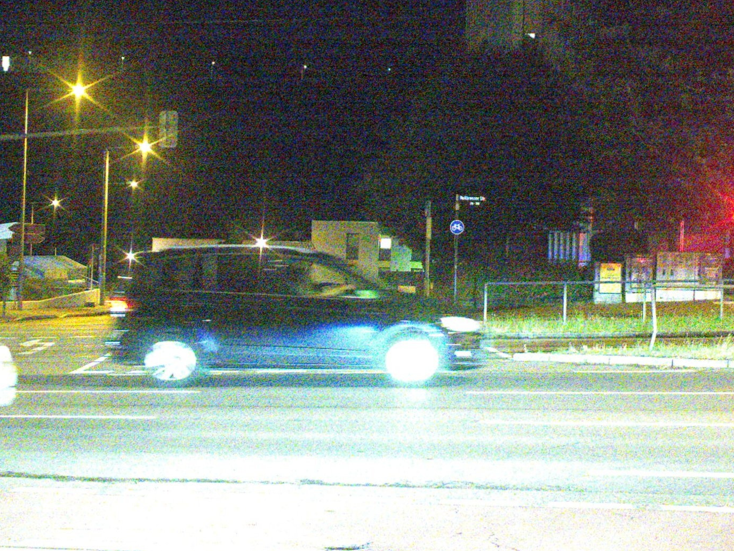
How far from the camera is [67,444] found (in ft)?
49.1

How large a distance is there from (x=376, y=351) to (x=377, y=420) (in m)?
3.72

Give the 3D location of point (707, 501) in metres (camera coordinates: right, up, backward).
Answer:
(2.26, -1.49, -12.12)

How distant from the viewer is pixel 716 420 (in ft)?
57.4

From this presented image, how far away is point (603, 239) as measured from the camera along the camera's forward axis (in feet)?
207

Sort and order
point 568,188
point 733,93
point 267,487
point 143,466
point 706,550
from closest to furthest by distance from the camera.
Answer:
point 706,550 → point 267,487 → point 143,466 → point 733,93 → point 568,188

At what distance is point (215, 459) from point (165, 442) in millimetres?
1312

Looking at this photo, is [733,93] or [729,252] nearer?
[733,93]

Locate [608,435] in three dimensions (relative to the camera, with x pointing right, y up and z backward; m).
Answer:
(2.14, -1.41, -16.13)

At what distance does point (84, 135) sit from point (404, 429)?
3734 centimetres

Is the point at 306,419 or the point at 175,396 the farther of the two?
the point at 175,396

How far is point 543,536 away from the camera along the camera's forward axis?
411 inches

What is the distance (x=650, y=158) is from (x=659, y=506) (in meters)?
41.1

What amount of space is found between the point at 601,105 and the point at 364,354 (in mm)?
33612

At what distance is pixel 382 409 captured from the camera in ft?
60.3

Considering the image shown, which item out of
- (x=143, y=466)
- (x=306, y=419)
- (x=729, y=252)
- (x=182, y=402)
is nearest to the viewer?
(x=143, y=466)

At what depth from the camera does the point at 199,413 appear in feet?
58.5

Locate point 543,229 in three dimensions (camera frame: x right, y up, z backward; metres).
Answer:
(6.89, 1.76, -71.33)

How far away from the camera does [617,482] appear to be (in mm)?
13035

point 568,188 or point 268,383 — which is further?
point 568,188

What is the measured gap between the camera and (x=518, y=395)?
20075 millimetres

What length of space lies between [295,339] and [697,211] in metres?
32.1

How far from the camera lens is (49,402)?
1913 cm
